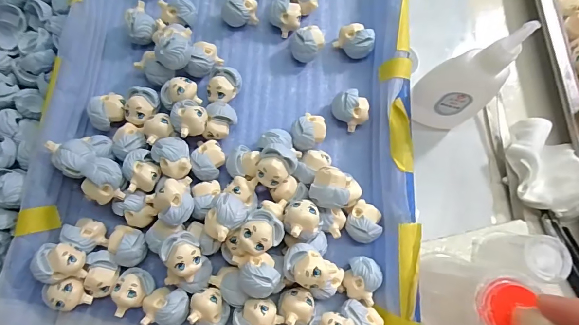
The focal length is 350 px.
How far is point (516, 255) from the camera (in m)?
0.207
